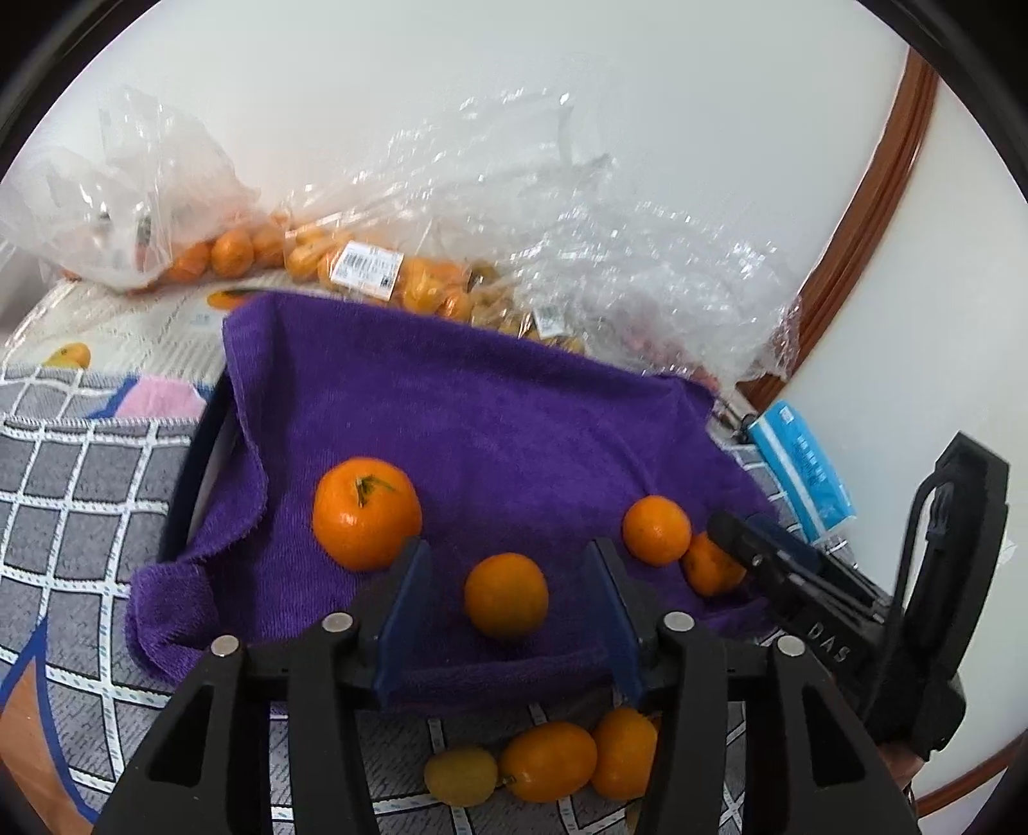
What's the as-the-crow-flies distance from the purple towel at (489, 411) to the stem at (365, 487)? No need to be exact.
5 inches.
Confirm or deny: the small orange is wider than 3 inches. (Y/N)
N.
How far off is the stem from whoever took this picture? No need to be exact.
5 inches.
